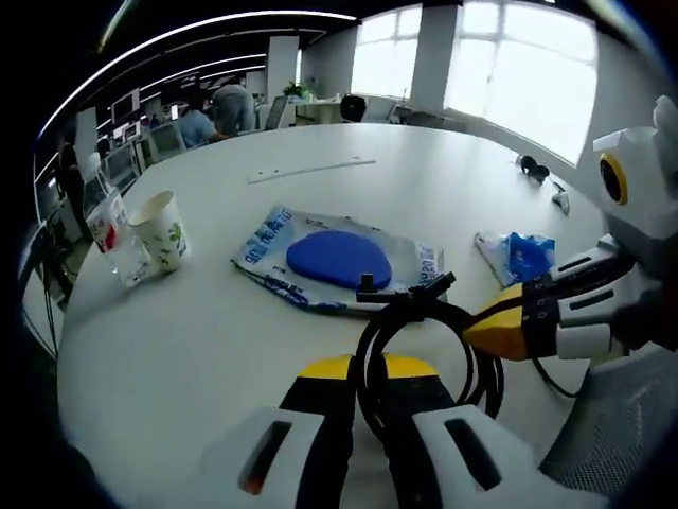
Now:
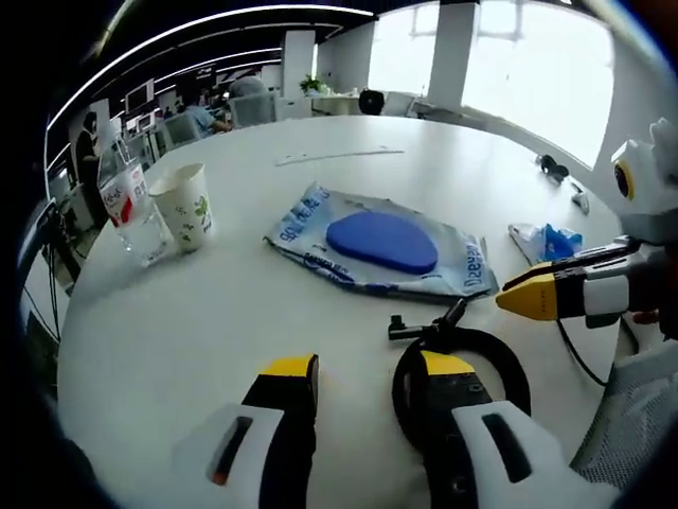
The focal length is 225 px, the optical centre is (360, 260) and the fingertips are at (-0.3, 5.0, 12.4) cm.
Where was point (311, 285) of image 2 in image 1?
[272, 306]
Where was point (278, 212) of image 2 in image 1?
[244, 234]
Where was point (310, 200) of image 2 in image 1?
[273, 222]
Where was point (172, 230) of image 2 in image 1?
[151, 254]
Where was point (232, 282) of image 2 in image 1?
[205, 302]
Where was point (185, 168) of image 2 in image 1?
[159, 196]
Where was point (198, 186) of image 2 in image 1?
[171, 214]
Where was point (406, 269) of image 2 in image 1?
[358, 288]
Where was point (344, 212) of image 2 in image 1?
[305, 232]
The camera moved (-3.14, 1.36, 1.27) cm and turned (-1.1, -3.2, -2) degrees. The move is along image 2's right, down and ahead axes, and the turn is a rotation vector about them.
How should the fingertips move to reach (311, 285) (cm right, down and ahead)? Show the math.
Match in image 1: (272, 306)
Lens distortion: too large to triangulate
Depth by eye ≈ 18.4 cm
Right of the camera = (x − centre x) × depth ÷ focal length = (311 − 360) × 18.4 ÷ 225 = -4.0 cm
Down from the camera = (y − centre y) × depth ÷ focal length = (285 − 260) × 18.4 ÷ 225 = 2.0 cm
Offset = (right, down, depth) − fingertips = (-4.0, 2.0, 18.4) − (-0.3, 5.0, 12.4) = (-3.7, -3.0, 6.0) cm
Between the fingers? no
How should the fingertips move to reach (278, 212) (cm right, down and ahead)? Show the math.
Match in image 1: (244, 234)
Lens distortion: too large to triangulate
Depth by eye ≈ 26.0 cm
Right of the camera ≈ -10.3 cm
Down from the camera ≈ -6.0 cm
Offset = (right, down, depth) − fingertips = (-10.3, -6.0, 26.0) − (-0.3, 5.0, 12.4) = (-10.0, -11.0, 13.6) cm
Between the fingers? no
